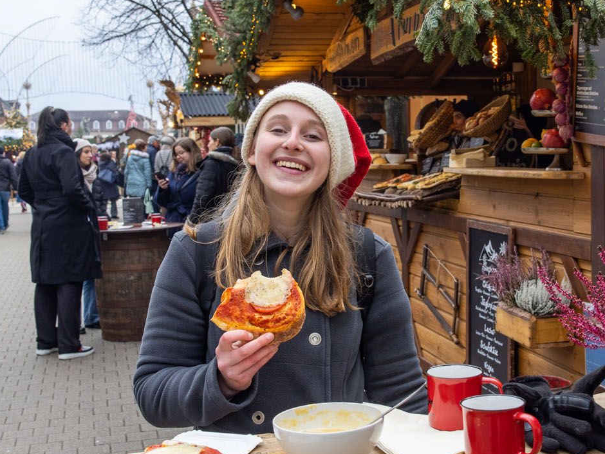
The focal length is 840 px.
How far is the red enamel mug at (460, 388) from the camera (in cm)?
199.0
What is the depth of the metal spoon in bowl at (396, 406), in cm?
193.6
